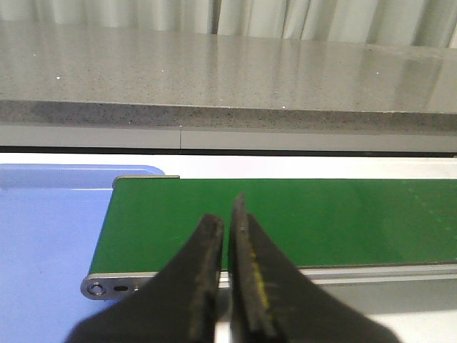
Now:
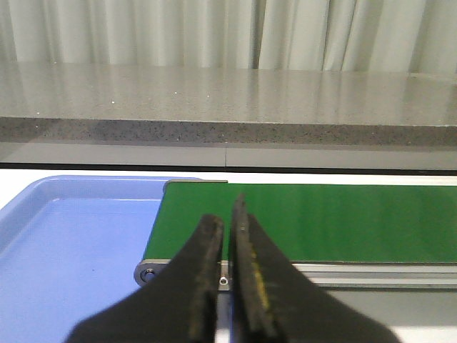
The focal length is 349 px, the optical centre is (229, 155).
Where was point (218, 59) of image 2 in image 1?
[175, 22]
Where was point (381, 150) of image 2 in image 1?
[331, 134]
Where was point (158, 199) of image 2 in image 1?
[110, 189]
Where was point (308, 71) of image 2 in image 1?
[268, 39]
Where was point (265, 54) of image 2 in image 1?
[224, 19]
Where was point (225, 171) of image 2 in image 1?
[178, 153]
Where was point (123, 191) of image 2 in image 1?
[72, 180]
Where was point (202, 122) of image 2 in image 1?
[155, 106]
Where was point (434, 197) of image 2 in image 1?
[373, 192]
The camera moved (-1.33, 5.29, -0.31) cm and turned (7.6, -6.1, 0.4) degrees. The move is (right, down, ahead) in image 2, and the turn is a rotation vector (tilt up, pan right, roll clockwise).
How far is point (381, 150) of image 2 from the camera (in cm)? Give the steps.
Match in image 1: (331, 134)
Lens distortion: small
Corrected for the turn = (331, 134) rotated by (-7.6, 6.1, -0.4) degrees = (373, 180)
Shift in y = 180 - 150 = 30 px
Pixels from centre = 180 - 155 = 25 px
Depth = (focal length * move down - pixels from centre * move ahead) / shift = (349 * 5.29 - 25 * (-0.31)) / 30 = (1846.21 - (-7.75)) / 30 = 1853.96 / 30 = 61.8 cm
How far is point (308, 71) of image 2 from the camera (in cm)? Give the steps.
Match in image 1: (268, 39)
Lens distortion: small
Corrected for the turn = (268, 39) rotated by (-7.6, 6.1, -0.4) degrees = (304, 87)
Shift in y = 87 - 71 = 16 px
Pixels from centre = 87 - 155 = -68 px
Depth = (focal length * move down - pixels from centre * move ahead) / shift = (349 * 5.29 - (-68) * (-0.31)) / 16 = (1846.21 - 21.08) / 16 = 1825.13 / 16 = 114.1 cm
